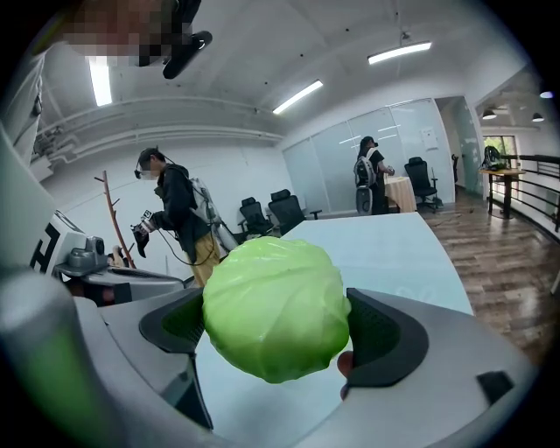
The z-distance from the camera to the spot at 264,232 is 255 cm.
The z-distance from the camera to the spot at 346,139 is 265 cm.
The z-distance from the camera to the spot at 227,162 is 267 cm.
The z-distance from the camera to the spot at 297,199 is 209 cm.
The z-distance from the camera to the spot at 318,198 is 362 cm.
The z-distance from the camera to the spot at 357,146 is 257 cm.
